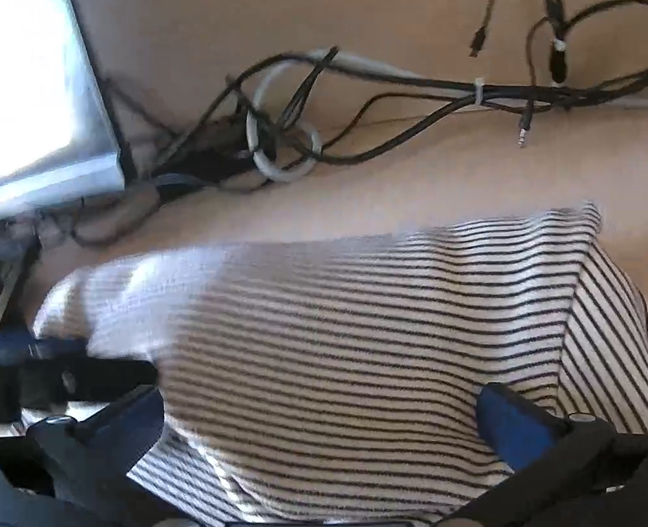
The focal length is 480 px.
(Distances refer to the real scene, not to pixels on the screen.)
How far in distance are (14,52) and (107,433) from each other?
8.78 inches

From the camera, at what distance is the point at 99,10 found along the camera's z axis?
406 millimetres

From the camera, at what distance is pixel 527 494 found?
6.2 cm

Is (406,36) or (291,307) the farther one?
(406,36)

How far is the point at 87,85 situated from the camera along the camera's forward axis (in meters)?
0.201

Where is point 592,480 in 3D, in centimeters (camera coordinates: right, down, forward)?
(4.7, 3.7, 6.8)

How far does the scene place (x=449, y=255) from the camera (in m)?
0.157

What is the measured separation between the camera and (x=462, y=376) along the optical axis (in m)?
0.138

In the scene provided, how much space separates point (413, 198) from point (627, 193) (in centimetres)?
13.5

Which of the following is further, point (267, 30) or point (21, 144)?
point (267, 30)

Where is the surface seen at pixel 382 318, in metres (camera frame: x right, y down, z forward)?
(0.018, 0.017, 0.148)

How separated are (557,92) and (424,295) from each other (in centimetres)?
25.5

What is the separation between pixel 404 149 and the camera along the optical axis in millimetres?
350

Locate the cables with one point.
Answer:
(442, 87)

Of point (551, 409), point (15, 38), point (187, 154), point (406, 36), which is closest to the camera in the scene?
point (551, 409)

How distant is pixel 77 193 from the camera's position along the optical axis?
23.9 centimetres

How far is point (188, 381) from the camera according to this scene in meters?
0.146

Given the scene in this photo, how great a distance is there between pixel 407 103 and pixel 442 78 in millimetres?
37
